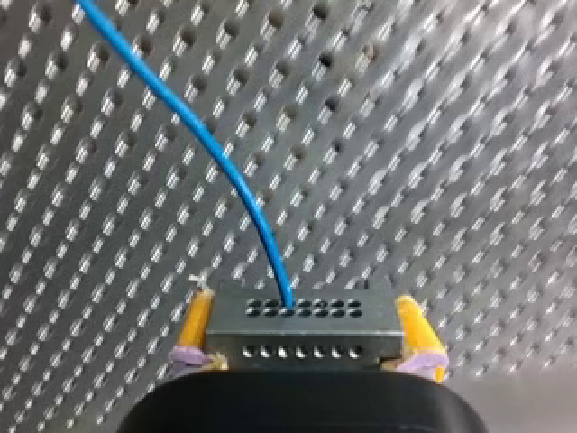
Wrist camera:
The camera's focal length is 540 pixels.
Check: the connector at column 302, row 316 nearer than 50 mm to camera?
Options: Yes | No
No
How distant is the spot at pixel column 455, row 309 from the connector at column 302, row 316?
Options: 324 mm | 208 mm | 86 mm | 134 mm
208 mm
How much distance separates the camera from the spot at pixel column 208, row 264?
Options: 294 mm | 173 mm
294 mm
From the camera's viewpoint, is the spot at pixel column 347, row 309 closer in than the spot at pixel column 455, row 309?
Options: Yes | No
Yes
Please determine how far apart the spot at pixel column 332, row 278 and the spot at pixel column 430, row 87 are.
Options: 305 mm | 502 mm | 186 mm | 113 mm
113 mm
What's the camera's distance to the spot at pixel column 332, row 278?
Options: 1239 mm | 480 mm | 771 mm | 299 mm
299 mm
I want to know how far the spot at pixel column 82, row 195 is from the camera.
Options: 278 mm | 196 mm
278 mm
